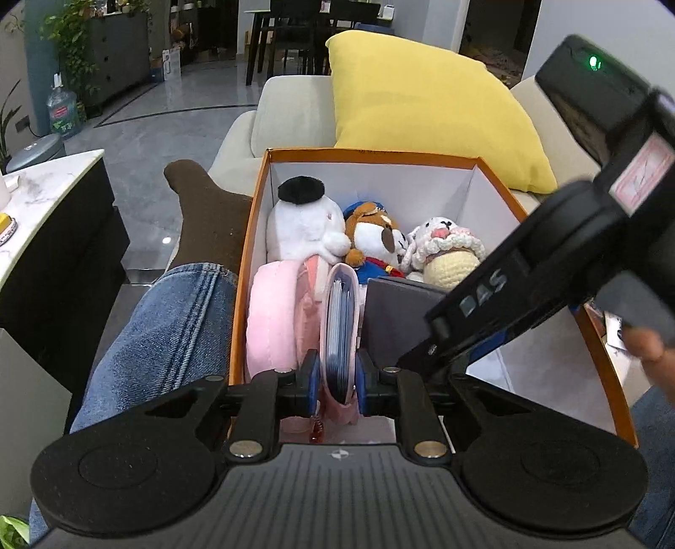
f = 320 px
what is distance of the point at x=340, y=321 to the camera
Around 14.4 cm
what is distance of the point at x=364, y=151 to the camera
Around 26.5 cm
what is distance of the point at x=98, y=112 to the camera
Around 189.6 cm
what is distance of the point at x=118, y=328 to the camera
Around 66.6 cm
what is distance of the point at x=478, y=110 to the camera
Around 46.3 cm
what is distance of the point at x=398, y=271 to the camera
Around 26.8 cm
